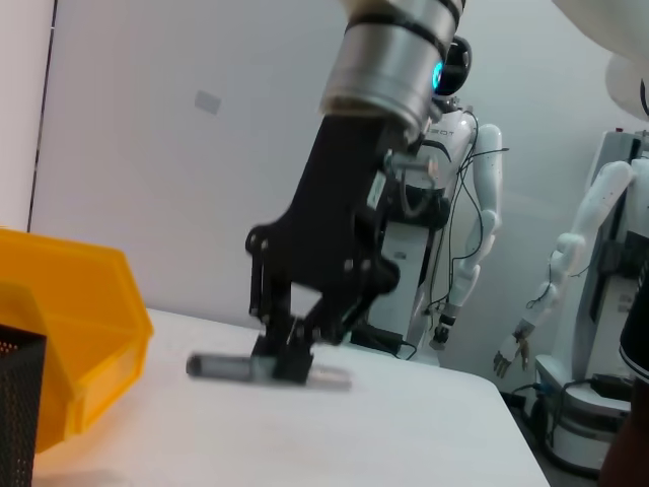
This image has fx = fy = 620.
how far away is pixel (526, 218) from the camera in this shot About 280 cm
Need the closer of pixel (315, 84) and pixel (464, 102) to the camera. Pixel (315, 84)
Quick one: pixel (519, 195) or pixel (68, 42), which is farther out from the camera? Pixel (519, 195)
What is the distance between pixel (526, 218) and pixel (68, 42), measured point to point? About 241 cm
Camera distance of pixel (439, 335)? About 232 cm
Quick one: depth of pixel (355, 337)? About 250 cm
